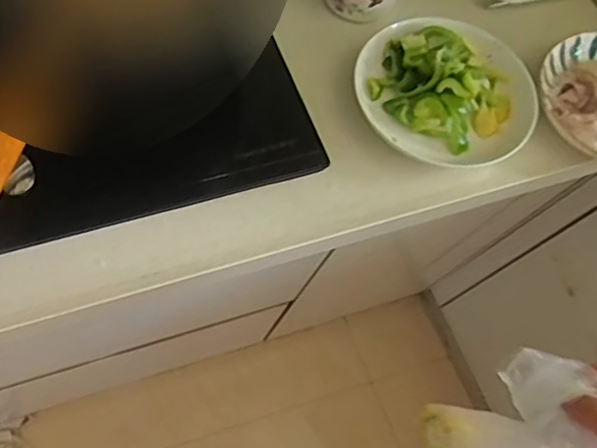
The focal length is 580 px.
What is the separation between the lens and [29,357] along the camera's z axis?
116.8 centimetres

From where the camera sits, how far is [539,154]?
2.433 feet

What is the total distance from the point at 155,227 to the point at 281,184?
0.14 meters

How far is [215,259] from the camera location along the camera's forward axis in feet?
1.92

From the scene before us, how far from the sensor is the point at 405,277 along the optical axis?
1.49 m

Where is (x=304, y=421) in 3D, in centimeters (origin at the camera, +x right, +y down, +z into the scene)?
(0.3, 45.9, 136.8)

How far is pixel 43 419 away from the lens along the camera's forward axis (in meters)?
1.16

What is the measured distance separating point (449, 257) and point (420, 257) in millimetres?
91

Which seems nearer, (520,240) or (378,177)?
(378,177)

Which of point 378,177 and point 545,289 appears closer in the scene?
point 378,177

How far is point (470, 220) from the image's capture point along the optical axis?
120.3 centimetres

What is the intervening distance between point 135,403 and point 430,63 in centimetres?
93.4

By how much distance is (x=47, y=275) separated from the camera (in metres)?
0.54

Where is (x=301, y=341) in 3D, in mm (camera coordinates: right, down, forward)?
(-5, 276, 1384)

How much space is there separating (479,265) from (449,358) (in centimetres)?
31.5

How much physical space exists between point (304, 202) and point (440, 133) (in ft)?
0.58

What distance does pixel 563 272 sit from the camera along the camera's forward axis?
102.6 centimetres

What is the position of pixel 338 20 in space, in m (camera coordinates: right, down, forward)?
(0.042, -0.259, 0.774)

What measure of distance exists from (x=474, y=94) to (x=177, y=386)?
0.90 m

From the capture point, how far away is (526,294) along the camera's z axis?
1.13 metres
